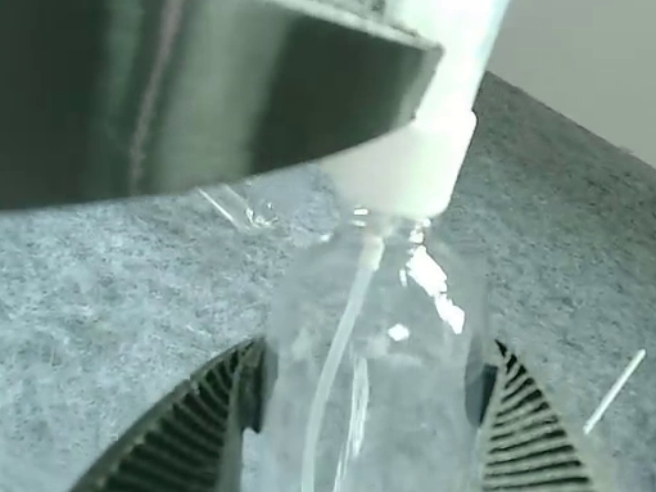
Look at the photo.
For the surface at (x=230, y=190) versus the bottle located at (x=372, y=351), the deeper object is the surface at (x=230, y=190).
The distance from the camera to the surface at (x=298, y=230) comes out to 27.8 cm.
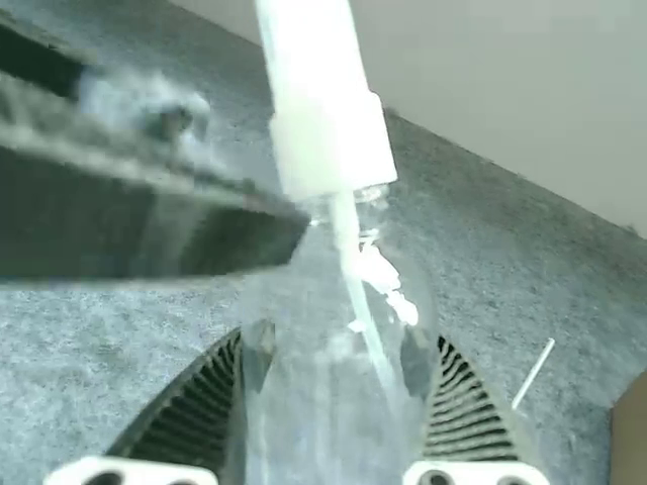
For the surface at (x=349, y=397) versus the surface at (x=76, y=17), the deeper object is the surface at (x=76, y=17).
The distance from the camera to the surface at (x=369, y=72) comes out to 48.2 cm.
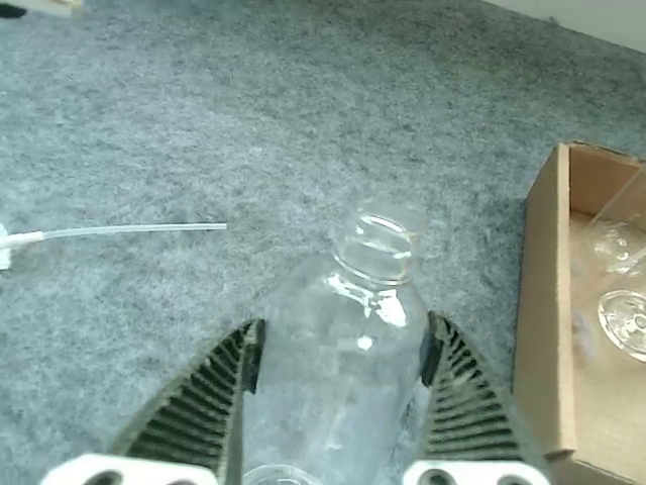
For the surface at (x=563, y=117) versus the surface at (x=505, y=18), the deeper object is the surface at (x=505, y=18).
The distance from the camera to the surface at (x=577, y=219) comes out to 25.1 cm.
